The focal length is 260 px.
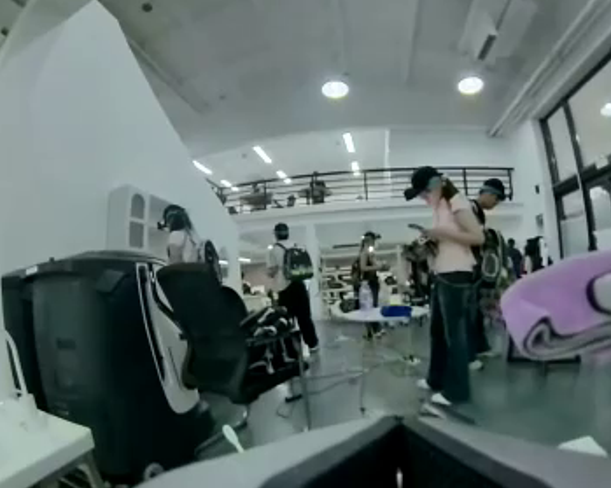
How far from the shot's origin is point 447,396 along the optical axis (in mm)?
1301

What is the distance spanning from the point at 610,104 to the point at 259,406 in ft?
20.515

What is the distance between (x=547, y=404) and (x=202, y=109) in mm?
8454

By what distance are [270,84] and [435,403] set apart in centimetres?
683.8

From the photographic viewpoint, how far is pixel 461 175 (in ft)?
18.596

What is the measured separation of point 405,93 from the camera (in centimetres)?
572.7

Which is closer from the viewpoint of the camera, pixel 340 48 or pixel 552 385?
pixel 552 385

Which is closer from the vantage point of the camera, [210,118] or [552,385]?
[552,385]

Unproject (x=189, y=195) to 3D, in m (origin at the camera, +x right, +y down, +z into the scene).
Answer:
(-1.539, -0.660, 3.625)

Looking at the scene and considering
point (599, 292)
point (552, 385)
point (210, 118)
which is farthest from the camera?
point (210, 118)

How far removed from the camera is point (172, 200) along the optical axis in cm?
326.3

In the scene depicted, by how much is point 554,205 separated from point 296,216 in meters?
5.703

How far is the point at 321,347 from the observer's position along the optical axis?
11.197 feet

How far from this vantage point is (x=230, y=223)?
4721mm

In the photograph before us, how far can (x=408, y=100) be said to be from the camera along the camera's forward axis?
5817 millimetres

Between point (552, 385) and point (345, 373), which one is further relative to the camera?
point (345, 373)

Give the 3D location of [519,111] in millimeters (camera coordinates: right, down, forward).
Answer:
(4453, -3256, 4440)

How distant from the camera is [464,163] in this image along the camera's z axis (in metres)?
5.675

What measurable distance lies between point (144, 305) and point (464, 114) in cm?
720.4

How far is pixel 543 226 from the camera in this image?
4100 millimetres

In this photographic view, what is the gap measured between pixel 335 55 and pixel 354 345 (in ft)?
18.358

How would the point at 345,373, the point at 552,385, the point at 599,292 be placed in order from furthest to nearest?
1. the point at 345,373
2. the point at 552,385
3. the point at 599,292

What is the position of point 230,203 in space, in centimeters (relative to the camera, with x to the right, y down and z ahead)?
(-203.7, -109.3, 745.0)
